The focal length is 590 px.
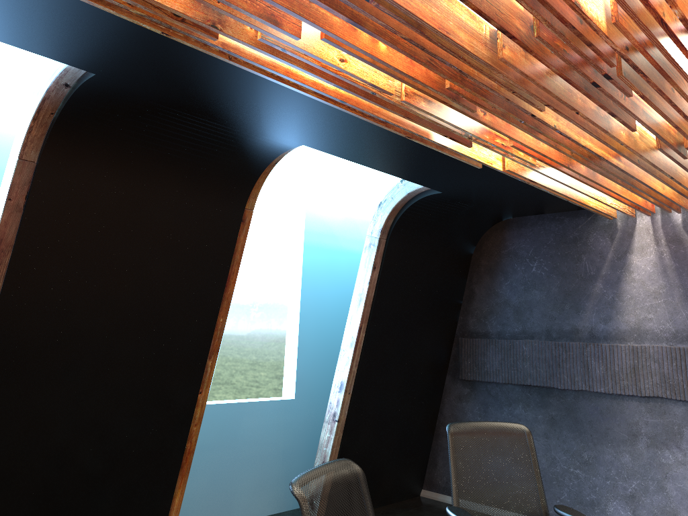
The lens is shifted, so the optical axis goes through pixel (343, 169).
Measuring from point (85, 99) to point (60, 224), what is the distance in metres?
0.81

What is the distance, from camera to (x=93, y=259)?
3.82m

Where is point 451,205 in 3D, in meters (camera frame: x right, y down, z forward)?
(1.08, 0.36, 5.97)

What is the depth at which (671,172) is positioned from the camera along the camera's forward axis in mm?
4268

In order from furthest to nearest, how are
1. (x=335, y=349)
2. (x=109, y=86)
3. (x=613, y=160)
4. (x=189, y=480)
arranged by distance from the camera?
1. (x=335, y=349)
2. (x=189, y=480)
3. (x=613, y=160)
4. (x=109, y=86)

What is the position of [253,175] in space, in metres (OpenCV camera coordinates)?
(-0.69, 0.05, 4.52)

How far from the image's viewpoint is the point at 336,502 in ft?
7.23

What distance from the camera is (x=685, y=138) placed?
3.44 m

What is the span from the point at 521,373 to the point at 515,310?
2.14 ft

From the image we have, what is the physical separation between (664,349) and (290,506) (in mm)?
3898

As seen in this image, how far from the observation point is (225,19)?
8.12ft

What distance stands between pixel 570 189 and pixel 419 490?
3958 millimetres

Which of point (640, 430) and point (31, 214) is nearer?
point (31, 214)

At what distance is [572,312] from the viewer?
5.95 meters

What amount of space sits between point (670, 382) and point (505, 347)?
161 cm

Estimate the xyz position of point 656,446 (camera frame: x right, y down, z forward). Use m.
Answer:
(2.75, 2.44, 5.18)

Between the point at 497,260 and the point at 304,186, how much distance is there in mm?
2342

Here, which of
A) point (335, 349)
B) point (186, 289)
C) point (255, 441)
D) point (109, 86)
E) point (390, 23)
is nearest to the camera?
point (390, 23)

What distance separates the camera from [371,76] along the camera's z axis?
2.91m

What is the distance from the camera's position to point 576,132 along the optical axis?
3.65 meters

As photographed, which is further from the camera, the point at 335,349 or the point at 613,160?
the point at 335,349

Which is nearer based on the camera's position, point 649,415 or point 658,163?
point 658,163

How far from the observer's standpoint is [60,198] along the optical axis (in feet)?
12.0
